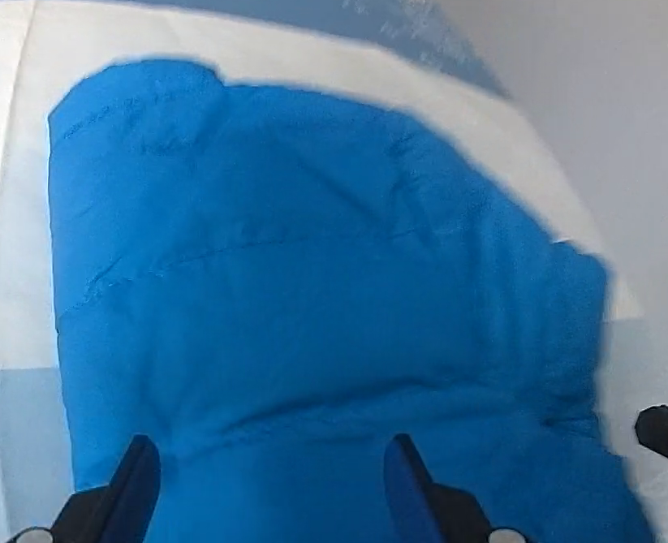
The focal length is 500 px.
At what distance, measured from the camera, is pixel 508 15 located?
724 millimetres

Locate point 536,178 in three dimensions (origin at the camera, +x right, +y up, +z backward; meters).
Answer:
(0.244, 0.115, -0.556)

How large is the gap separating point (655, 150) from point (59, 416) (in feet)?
2.340

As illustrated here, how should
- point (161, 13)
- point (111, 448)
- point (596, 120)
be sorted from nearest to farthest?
point (111, 448) → point (161, 13) → point (596, 120)

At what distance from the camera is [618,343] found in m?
0.456

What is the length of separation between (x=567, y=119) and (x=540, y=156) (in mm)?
111

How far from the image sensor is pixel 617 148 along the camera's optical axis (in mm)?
602

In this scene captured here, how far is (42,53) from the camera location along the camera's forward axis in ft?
0.930

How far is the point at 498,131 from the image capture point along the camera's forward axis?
1.885ft

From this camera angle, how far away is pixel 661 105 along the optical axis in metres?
0.551

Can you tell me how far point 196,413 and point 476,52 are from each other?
0.778 meters

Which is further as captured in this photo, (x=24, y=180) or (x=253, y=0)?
(x=253, y=0)

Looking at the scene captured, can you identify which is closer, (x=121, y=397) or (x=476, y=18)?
(x=121, y=397)

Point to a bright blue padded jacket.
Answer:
(312, 312)

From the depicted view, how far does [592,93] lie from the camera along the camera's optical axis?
627mm

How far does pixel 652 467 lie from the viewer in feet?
1.258

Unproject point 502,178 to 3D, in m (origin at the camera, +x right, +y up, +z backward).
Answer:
(0.179, 0.101, -0.500)

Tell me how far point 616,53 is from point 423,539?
2.451 ft
